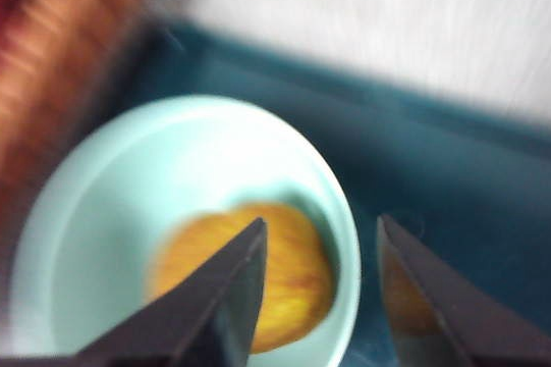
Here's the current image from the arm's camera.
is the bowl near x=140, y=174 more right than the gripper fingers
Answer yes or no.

no

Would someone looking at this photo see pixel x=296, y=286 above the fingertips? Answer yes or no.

No.

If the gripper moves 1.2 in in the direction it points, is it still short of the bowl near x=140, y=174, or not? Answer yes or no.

yes

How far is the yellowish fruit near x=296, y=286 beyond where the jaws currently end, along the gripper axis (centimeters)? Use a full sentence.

The axial distance from the jaws to the yellowish fruit near x=296, y=286 is 2.6 cm.

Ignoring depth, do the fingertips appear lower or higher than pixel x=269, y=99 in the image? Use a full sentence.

The fingertips are lower in the image.

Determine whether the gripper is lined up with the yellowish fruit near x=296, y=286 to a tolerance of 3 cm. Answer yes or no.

no

